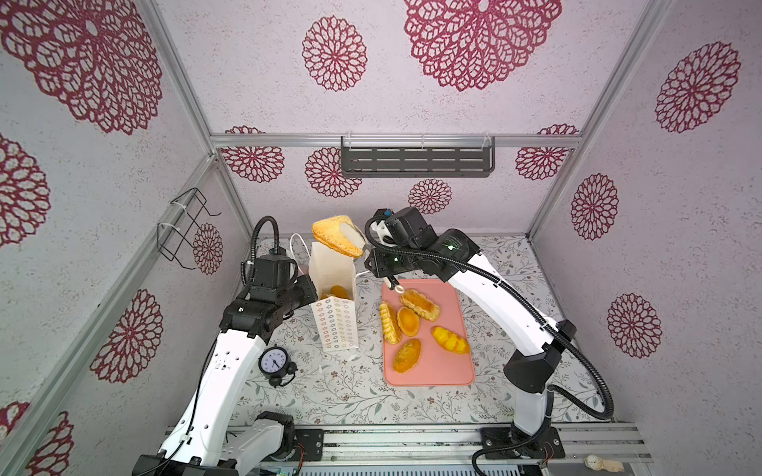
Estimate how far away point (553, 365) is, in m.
0.44
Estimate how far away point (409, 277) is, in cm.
110.8
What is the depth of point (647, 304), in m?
0.75
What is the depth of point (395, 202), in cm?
117.6
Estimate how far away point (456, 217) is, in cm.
123.1
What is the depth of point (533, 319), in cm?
47.0
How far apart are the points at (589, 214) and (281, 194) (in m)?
1.07
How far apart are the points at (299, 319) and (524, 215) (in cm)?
97.5
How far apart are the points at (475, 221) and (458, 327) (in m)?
0.51
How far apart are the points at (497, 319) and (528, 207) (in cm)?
85.8
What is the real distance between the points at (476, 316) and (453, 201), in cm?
45.8
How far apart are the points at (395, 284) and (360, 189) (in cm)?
57.6
